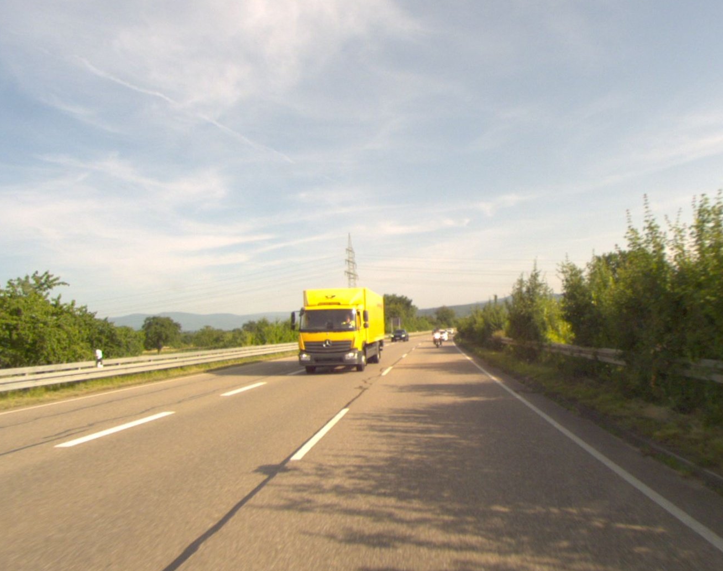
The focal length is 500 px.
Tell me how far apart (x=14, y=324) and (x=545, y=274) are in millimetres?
26908

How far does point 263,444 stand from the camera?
25.5 feet

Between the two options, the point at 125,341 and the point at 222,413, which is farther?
the point at 125,341

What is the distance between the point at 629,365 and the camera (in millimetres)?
8224

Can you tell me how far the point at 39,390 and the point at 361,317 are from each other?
10271 mm

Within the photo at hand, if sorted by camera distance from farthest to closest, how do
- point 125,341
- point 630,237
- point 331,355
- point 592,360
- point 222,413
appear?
1. point 125,341
2. point 331,355
3. point 222,413
4. point 592,360
5. point 630,237

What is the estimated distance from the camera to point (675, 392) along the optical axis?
634cm

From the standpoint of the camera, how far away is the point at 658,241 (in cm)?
677

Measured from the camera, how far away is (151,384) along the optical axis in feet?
60.9

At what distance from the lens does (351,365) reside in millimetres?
18557

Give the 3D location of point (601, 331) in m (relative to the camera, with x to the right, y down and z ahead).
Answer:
(5.38, 1.01, 10.56)

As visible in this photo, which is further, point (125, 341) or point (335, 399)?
point (125, 341)

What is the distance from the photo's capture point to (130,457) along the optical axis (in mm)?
7510

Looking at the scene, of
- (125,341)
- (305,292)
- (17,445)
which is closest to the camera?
(17,445)

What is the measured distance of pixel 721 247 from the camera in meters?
5.92

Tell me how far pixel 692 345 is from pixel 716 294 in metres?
1.11

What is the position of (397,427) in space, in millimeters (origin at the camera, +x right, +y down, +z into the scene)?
(678, 2451, 8466)

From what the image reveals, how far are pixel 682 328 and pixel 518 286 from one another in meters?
11.7

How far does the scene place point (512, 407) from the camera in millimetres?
9866

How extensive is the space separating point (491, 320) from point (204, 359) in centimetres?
1660

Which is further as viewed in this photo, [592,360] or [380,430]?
[592,360]

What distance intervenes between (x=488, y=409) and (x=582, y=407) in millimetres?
2017

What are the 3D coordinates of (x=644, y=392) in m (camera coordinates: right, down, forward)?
(4.59, 1.72, 7.45)
